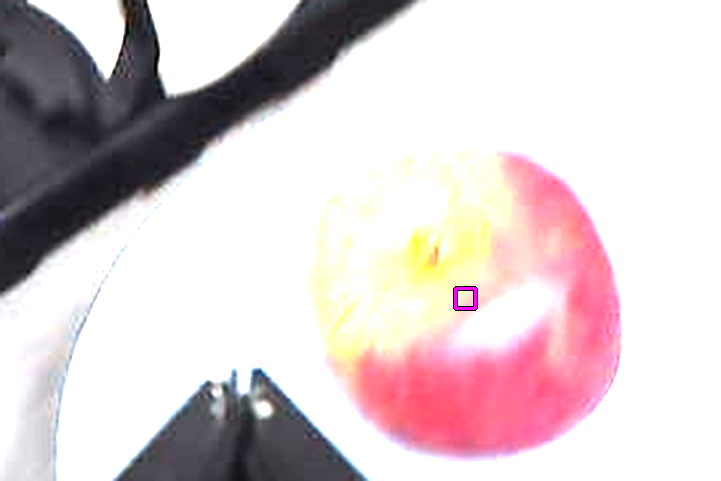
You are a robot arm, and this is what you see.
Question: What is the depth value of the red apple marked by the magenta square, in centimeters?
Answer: Roughly 24.7 centimetres

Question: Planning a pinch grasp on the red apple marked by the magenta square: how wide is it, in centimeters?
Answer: Roughly 6.7 centimetres

